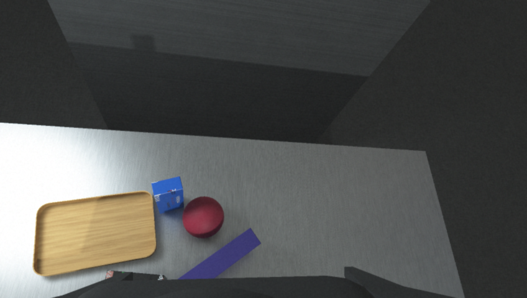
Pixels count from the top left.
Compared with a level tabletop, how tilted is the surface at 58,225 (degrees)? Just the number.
0
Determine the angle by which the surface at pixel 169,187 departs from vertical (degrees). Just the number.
90
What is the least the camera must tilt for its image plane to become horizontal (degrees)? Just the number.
28
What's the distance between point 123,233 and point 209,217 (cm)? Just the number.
15
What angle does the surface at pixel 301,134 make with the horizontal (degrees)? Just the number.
90
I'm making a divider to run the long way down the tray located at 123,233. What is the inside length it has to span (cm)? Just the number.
17
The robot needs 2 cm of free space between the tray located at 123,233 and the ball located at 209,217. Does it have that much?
Yes
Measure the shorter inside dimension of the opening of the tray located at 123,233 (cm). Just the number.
11
